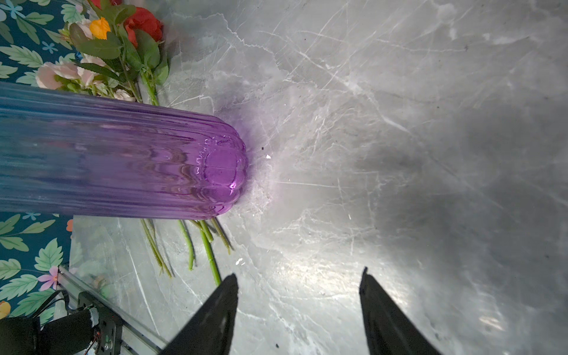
Where would you grab the vase, its right or left side, to pull it in toward the middle of the image?

Right.

Would the vase survive a crop that discards the left half of the image?

No.

